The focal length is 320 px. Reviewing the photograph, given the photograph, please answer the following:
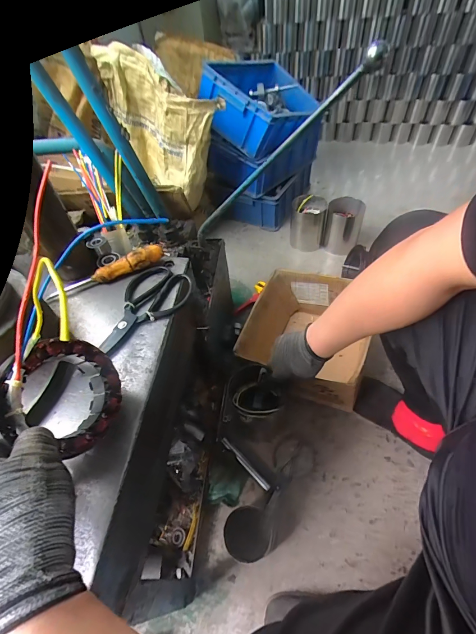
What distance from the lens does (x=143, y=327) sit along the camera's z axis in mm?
448

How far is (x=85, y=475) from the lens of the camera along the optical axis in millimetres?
333

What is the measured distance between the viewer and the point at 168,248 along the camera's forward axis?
27.49 inches

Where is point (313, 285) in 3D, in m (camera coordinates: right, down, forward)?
(0.210, -0.087, 0.895)

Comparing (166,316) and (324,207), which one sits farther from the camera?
(324,207)

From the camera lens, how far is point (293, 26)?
1.468 metres

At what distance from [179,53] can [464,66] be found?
139.2 centimetres

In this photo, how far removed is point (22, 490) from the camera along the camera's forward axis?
0.671ft

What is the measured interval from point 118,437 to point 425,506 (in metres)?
0.359

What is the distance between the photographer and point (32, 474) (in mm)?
213

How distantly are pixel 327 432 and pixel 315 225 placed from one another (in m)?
0.696

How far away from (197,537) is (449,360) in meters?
0.582

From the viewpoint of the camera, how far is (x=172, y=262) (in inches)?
21.06

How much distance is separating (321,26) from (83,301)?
5.651 feet

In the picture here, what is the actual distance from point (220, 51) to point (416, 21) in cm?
91.2

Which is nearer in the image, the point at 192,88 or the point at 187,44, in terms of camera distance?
the point at 187,44

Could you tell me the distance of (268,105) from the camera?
1.175 metres

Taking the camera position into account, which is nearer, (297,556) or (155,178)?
(297,556)

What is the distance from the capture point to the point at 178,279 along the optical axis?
49.8 cm

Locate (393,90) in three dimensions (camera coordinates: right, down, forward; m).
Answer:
(0.851, -1.241, 1.756)

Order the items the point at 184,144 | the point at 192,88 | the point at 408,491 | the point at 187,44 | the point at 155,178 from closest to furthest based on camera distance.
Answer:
the point at 408,491
the point at 184,144
the point at 155,178
the point at 187,44
the point at 192,88

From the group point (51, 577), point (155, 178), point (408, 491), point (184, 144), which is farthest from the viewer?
point (155, 178)

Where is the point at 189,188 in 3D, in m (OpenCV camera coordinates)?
(-0.156, -0.415, 1.034)
